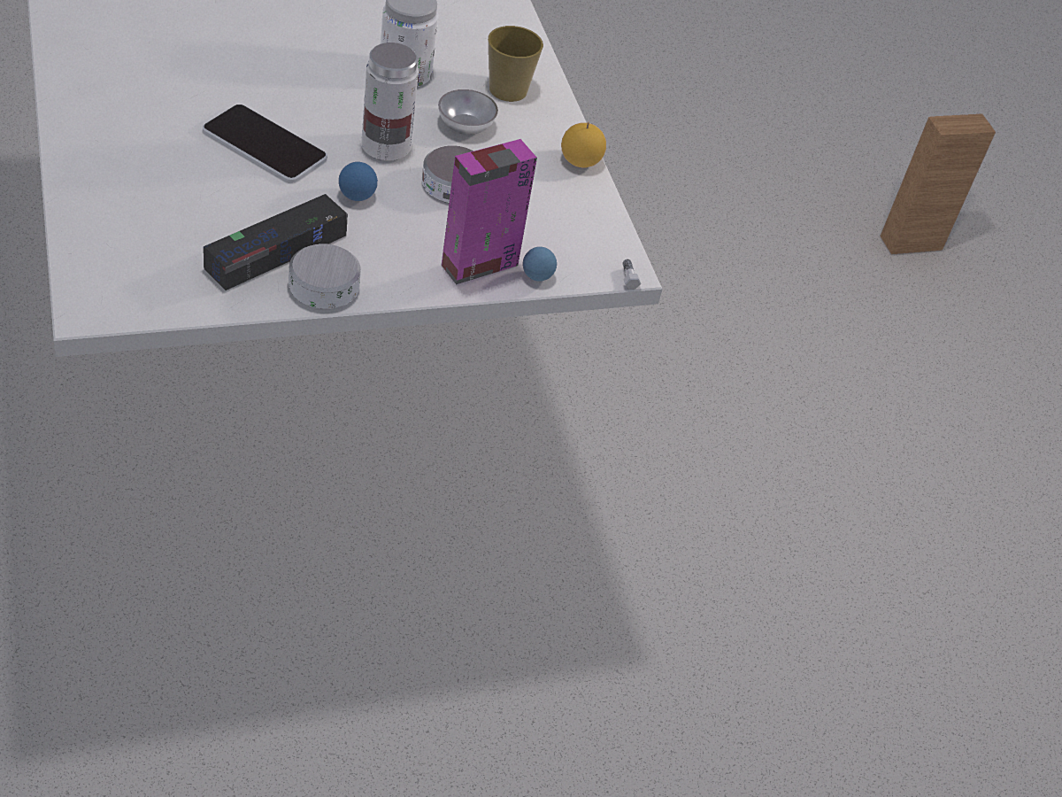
Operator: the depth at the bolt at column 630, row 275?
1. 4.96 metres
2. 1.86 metres
3. 3.04 metres
4. 1.14 metres
Robot: 2
Operator: Distance of the surface at column 964, row 739 from the lens?
1. 14.52 metres
2. 2.36 metres
3. 7.93 metres
4. 4.33 metres
Robot: 2
Operator: The jar at column 389, row 101 is how far from the camera?
1. 1.90 metres
2. 4.18 metres
Robot: 1
Operator: Is the box at column 273, row 241 less than 2.3 metres out from the lens?
1. Yes
2. No
Robot: 1
Operator: Which is farther from the spot the photo was taken from, the surface at column 682, row 581 or the ball at column 357, row 181?
1. the ball at column 357, row 181
2. the surface at column 682, row 581
Robot: 2
Operator: the depth at the surface at column 459, row 94?
1. 1.10 metres
2. 3.83 metres
3. 2.06 metres
4. 7.15 metres
Robot: 3
Operator: what depth is the surface at column 428, row 43 at
1. 1.33 metres
2. 2.05 metres
3. 0.87 metres
Robot: 2
Operator: From where the camera stands, is the surface at column 672, row 244 or the surface at column 389, row 196 closer?
1. the surface at column 672, row 244
2. the surface at column 389, row 196
Robot: 2
